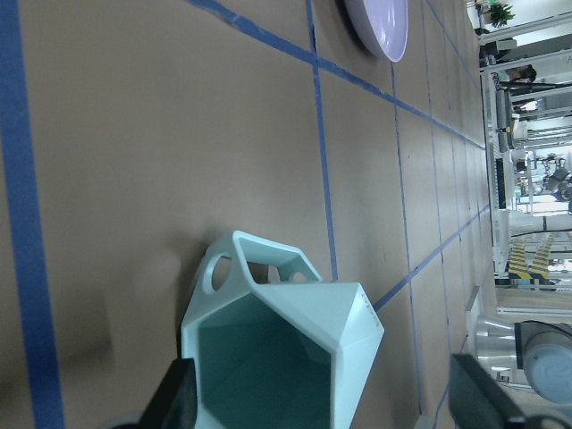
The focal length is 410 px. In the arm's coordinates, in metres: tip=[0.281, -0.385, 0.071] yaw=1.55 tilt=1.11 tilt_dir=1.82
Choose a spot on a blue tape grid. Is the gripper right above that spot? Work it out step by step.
Blue tape grid: pixel (19, 167)
Spot straight below the gripper: (320, 364)
Error right in the picture ~ -0.075 m
Error up in the picture ~ 0.072 m
Picture right, in the arm's axes = (cos(yaw), sin(yaw)) = (cos(1.55), sin(1.55)) = (0.021, 1.000)
Picture up, in the arm's axes = (-sin(yaw), cos(yaw)) = (-1.000, 0.021)
Move = error right * picture right + error up * picture up = -0.075 * (0.021, 1.000) + 0.072 * (-1.000, 0.021) = (-0.074, -0.073) m
Target = tip + move = (0.281, -0.385) + (-0.074, -0.073) = (0.207, -0.458) m
Length of the move = sqrt((-0.074)**2 + (-0.073)**2) = 0.104 m
Lined up (within 0.02 m)? 0.104 >= 0.02, so no
